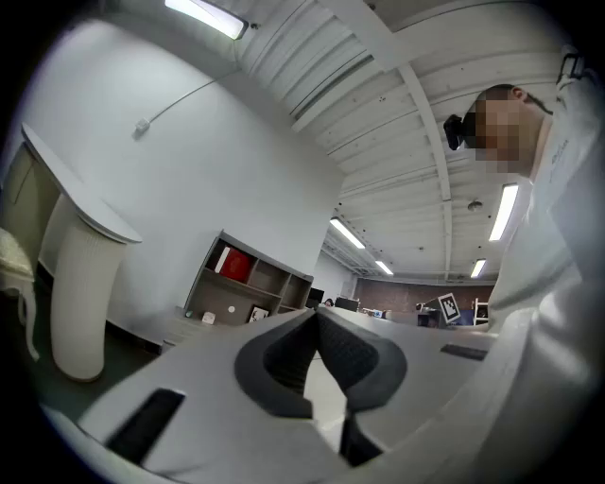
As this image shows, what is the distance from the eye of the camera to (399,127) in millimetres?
1090

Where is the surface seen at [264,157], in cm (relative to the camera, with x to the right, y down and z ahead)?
(-39.4, -75.6, 116.9)

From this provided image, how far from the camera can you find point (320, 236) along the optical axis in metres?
1.588

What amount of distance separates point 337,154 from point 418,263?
3.931 metres

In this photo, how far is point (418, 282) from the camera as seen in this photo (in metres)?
4.312

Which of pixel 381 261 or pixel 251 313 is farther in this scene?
pixel 381 261

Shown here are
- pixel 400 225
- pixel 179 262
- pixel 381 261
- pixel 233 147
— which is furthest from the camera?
pixel 381 261

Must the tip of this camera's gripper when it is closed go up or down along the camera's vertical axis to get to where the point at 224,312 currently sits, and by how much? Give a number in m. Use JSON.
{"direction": "down", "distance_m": 0.480}

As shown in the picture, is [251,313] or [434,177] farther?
[434,177]

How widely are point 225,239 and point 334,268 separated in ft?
16.541

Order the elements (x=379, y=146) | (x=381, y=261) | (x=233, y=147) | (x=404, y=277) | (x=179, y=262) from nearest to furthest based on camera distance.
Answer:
(x=179, y=262), (x=233, y=147), (x=379, y=146), (x=381, y=261), (x=404, y=277)

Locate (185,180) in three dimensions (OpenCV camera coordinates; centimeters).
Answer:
(-84.7, -41.8, 77.4)

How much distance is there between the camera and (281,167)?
128.2 cm

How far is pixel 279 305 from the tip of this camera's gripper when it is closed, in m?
1.102

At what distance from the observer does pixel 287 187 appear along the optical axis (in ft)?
4.348

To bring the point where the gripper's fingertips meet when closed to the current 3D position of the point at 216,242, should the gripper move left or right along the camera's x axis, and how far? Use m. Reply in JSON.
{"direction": "left", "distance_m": 0.580}

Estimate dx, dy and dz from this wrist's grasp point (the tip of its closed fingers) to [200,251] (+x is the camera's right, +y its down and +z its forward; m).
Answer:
(-0.737, 0.029, 0.735)

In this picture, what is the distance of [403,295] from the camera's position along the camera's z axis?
4.547 metres

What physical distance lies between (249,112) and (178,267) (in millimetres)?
1478

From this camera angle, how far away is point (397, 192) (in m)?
1.886

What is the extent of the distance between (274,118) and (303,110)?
1.183 ft

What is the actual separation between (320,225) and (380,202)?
1.335 m

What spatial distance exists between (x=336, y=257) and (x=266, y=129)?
4.638 meters

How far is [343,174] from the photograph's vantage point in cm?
194.4

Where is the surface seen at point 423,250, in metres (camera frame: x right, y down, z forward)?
(2.823, 0.248, 2.930)

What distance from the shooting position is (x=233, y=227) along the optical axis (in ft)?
3.288

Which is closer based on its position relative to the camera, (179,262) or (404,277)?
(179,262)
